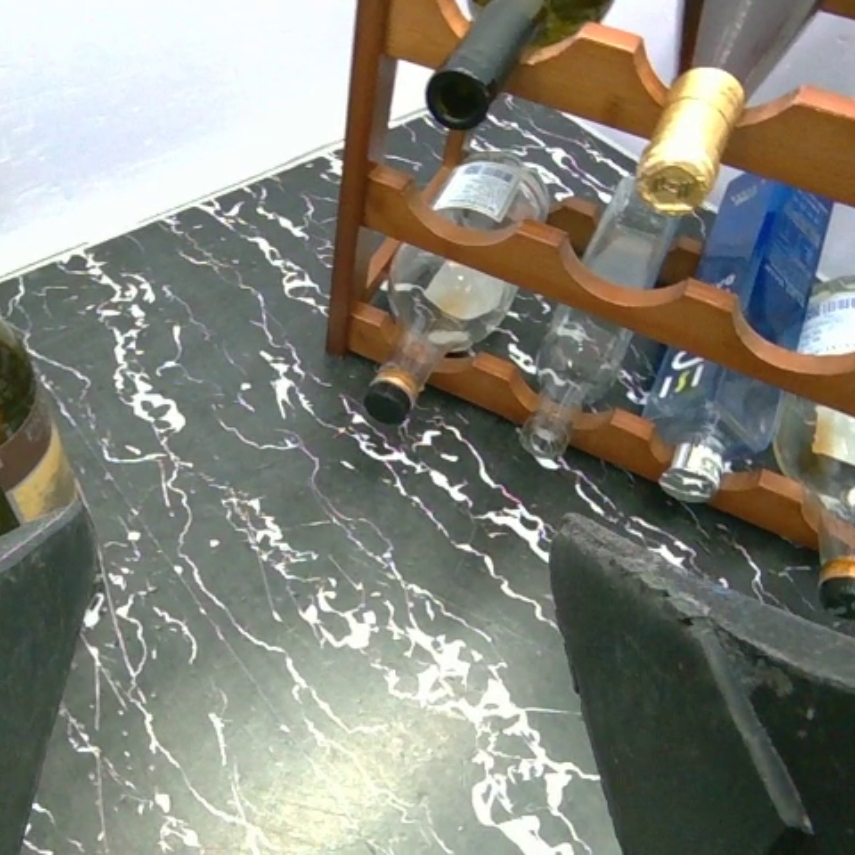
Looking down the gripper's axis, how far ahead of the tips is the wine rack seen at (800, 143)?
Estimated 8.8in.
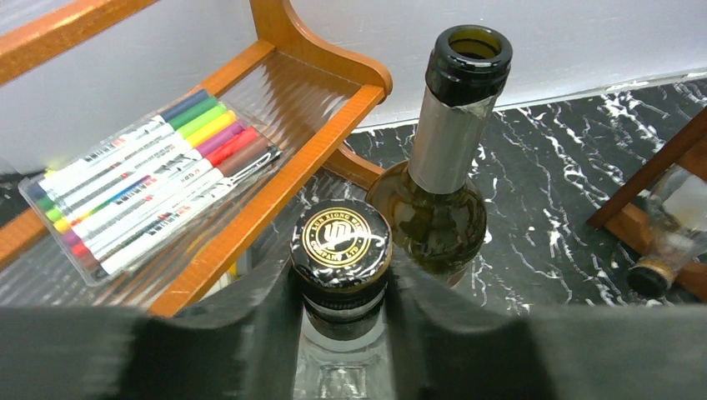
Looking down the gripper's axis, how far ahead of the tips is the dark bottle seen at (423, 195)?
Estimated 1.4in.
